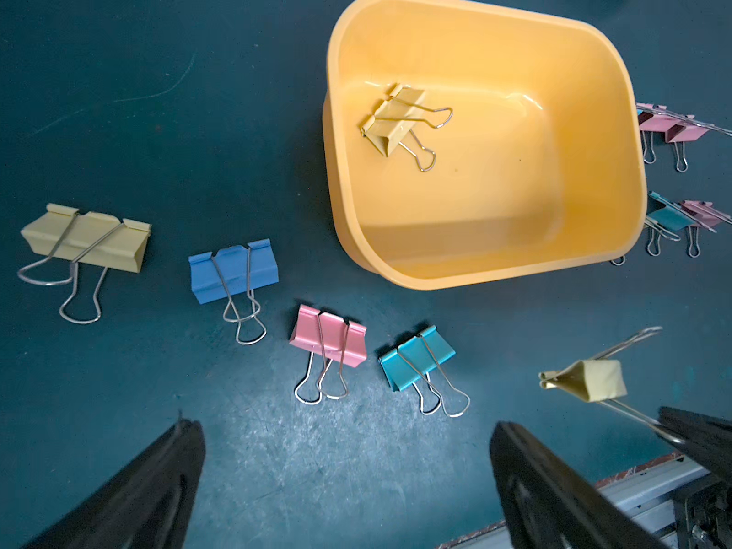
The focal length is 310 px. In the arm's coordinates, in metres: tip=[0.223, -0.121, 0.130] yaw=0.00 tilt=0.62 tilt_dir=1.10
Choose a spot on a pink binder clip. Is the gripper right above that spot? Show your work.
Pink binder clip: pixel (332, 338)
Where the gripper would land: (293, 358)
Offset right in the picture ≈ 0.024 m
Offset up in the picture ≈ 0.014 m
Picture right, in the arm's axes = (cos(yaw), sin(yaw)) = (cos(0.00), sin(0.00)) = (1.000, 0.000)
Picture up, in the arm's axes = (-sin(yaw), cos(yaw)) = (0.000, 1.000)
Move = offset right · picture right + offset up · picture up = 0.024 · (1.000, 0.000) + 0.014 · (0.000, 1.000) = (0.024, 0.014) m
Target = tip + move = (0.223, -0.121) + (0.024, 0.014) = (0.247, -0.107) m
Distance to move = √(0.024² + 0.014²) = 0.028 m
Lined up (within 0.02 m)? 0.028 ≥ 0.02, so no
